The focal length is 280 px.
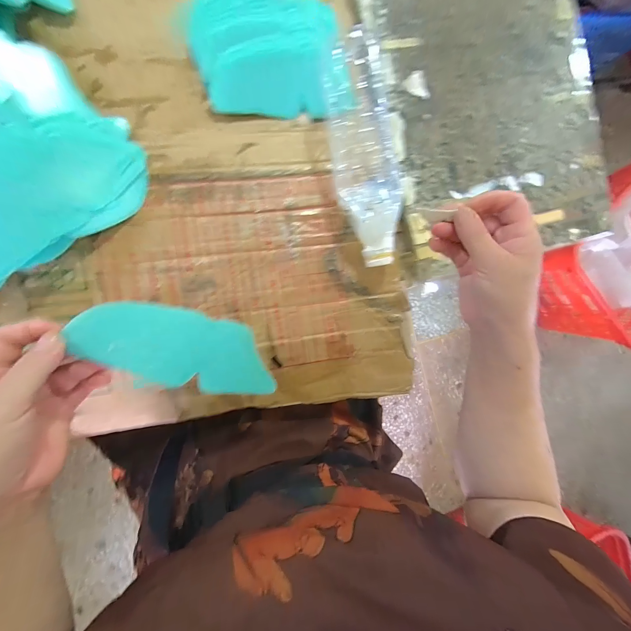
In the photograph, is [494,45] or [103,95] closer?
[103,95]

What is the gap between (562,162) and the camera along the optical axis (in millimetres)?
383

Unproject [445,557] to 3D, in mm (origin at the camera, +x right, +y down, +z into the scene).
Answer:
(80, 148, 173)

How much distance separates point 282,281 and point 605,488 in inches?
79.08

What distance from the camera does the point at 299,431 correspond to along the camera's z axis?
36.8 cm

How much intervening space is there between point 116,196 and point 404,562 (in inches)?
15.59

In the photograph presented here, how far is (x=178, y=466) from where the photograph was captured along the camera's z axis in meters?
0.370

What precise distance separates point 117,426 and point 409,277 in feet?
1.293

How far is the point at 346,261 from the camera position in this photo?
1.135 ft

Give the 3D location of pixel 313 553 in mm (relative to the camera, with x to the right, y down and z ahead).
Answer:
(-1, 151, 179)

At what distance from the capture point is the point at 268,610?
0.530 feet

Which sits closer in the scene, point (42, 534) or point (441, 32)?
point (42, 534)

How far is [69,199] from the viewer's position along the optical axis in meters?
0.269

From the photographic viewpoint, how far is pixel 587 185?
389 mm

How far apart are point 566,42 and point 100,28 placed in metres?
0.570

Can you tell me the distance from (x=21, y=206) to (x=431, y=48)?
0.470 metres

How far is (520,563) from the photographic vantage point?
170 mm

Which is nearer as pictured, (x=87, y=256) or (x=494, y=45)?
(x=87, y=256)

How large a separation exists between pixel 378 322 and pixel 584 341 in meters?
1.577

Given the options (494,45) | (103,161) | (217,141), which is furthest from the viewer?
(494,45)

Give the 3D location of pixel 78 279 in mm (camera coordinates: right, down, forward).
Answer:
(-250, -39, 298)

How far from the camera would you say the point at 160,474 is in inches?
14.25

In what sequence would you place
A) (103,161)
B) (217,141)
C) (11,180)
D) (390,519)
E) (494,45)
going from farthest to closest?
(494,45), (217,141), (103,161), (11,180), (390,519)
